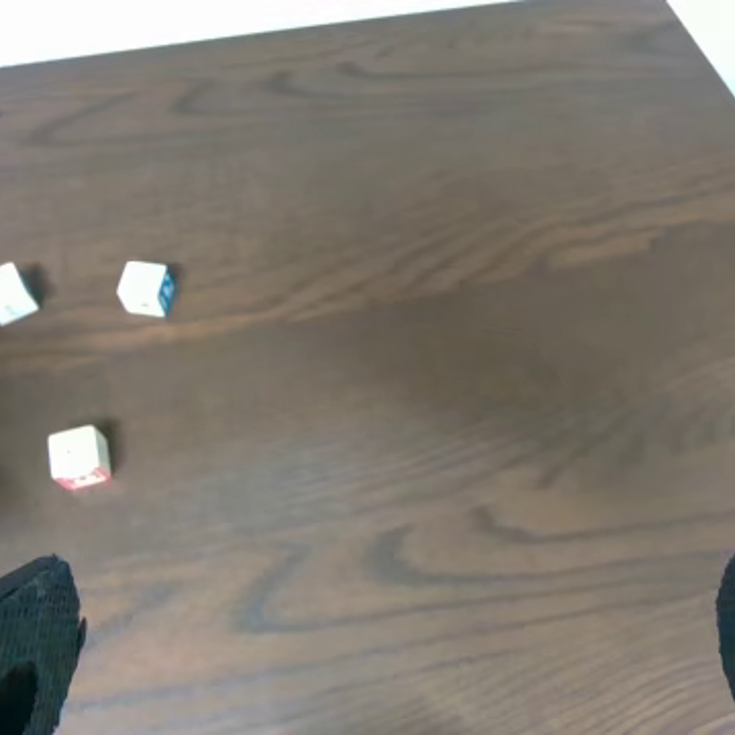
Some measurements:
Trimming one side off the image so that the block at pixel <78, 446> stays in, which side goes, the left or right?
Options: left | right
right
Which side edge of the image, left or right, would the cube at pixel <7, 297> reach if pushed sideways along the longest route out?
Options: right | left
right
